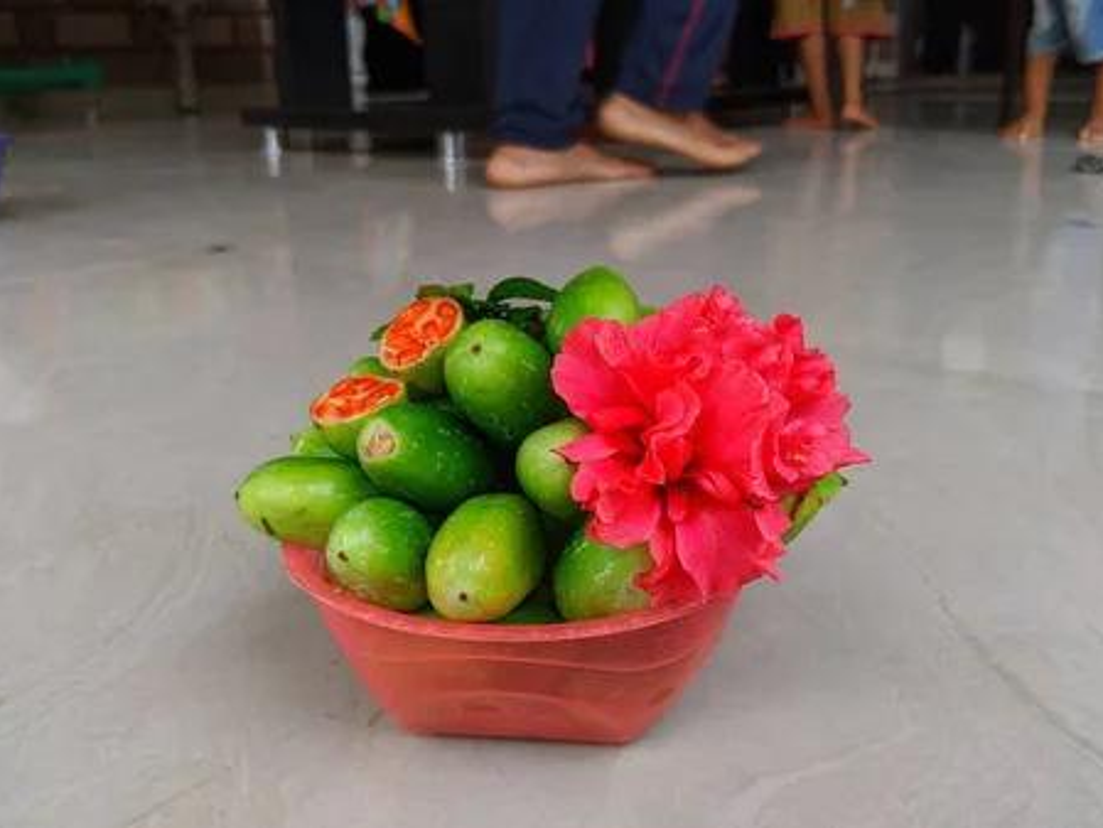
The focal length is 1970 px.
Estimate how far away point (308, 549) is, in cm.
67.4
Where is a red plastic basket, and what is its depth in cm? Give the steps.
Pixel: (517, 664)
Opposite edges: (335, 640), (689, 679)
Apparent size = √((689 − 335)² + (679 − 640)²) = 356 px
Real size ≈ 11.5 cm
Depth = focal length × real size / apparent size = 1970 × 11.5 / 356 = 63.6 cm
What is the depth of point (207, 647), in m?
0.736
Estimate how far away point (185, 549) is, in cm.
83.3
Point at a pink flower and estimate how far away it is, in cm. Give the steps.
Pixel: (698, 438)
Opposite edges: (691, 296), (711, 593)
Apparent size = √((711 − 691)² + (593 − 296)²) = 298 px
Real size ≈ 9.2 cm
Depth = focal length × real size / apparent size = 1970 × 9.2 / 298 = 60.8 cm
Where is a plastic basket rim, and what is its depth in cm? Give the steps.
Pixel: (467, 632)
Opposite edges: (286, 573), (723, 603)
Apparent size = √((723 − 286)² + (603 − 573)²) = 438 px
Real size ≈ 14.5 cm
Depth = focal length × real size / apparent size = 1970 × 14.5 / 438 = 65.2 cm
